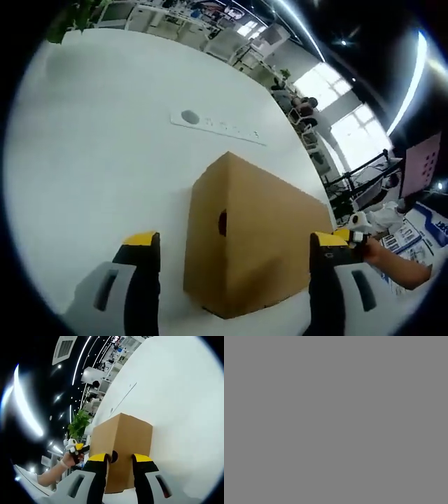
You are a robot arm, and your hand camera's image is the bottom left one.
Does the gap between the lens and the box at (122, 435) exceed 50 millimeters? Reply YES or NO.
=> YES
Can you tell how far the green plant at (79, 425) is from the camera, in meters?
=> 0.715
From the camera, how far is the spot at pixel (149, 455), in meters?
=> 0.145
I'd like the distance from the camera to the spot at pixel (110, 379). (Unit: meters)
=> 2.684
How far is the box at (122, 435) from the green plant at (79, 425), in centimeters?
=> 72.3
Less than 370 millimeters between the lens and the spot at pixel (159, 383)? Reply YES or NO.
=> YES
